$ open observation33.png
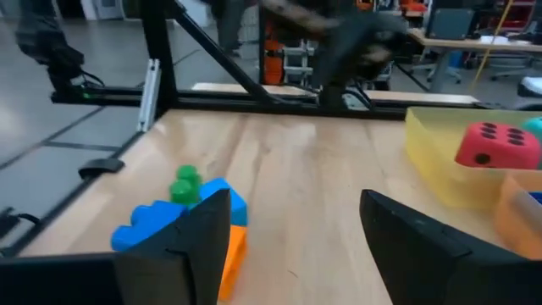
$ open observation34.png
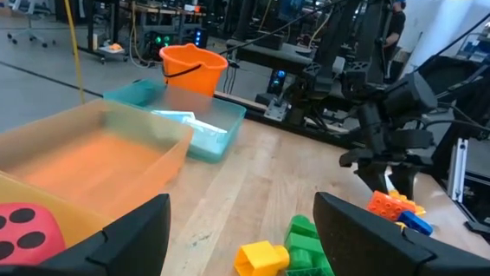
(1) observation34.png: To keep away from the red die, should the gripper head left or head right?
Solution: Right.
